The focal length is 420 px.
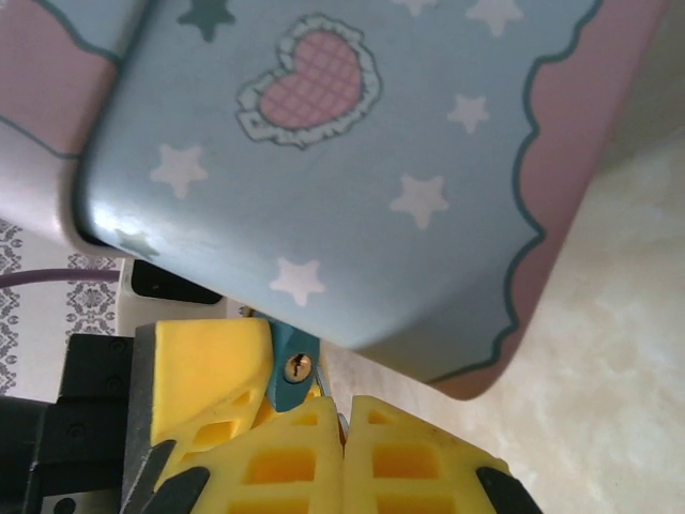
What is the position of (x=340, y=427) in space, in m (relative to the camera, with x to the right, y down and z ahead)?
(0.000, 0.030, 0.077)

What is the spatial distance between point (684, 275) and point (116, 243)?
139mm

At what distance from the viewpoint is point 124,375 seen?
0.156 m

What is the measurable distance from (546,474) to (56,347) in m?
0.720

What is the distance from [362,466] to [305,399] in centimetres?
5.5

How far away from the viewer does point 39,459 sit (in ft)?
0.445

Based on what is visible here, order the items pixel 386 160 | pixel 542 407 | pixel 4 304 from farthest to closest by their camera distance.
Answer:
pixel 4 304, pixel 542 407, pixel 386 160

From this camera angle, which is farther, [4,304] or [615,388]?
[4,304]

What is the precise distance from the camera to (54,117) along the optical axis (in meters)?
0.057

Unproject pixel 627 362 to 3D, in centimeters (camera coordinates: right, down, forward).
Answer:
(9.0, 3.2, 13.1)

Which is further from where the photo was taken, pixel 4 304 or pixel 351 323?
pixel 4 304

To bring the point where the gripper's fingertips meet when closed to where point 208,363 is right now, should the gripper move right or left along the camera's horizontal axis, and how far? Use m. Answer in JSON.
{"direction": "left", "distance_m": 0.036}

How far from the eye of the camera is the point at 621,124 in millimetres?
132

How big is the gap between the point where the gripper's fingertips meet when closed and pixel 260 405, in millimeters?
32

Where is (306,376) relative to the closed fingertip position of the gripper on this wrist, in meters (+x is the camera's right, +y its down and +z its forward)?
(-0.010, -0.005, 0.019)

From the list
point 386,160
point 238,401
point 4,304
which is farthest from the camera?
point 4,304

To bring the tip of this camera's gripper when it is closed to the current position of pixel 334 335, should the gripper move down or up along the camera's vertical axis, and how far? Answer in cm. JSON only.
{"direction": "up", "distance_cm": 2.4}

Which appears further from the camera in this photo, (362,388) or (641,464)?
(362,388)

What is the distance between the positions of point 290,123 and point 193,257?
0.024 metres

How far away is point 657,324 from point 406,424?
3.67 inches

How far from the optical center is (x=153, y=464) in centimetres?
11.1

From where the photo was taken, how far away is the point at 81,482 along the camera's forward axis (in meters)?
0.142

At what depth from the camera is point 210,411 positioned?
0.107 meters

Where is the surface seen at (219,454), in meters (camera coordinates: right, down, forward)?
(-0.020, 0.031, 0.068)

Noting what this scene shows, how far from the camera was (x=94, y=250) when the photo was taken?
0.067 metres

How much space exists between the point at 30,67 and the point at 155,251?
29 mm

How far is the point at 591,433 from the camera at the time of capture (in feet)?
0.476
